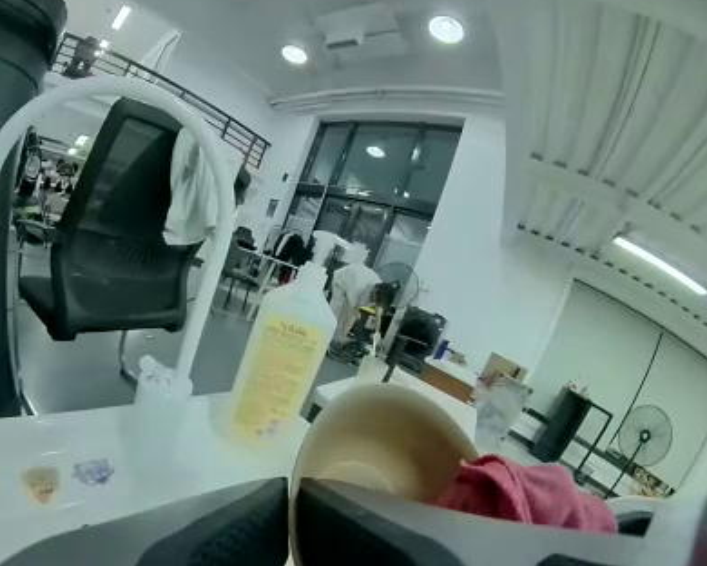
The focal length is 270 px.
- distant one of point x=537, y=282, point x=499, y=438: point x=537, y=282
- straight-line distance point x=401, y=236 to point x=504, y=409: 3.6m
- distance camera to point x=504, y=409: 3.8m
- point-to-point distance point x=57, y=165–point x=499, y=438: 8.0m
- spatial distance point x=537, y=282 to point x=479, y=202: 1.6m
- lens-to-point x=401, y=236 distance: 5.7m
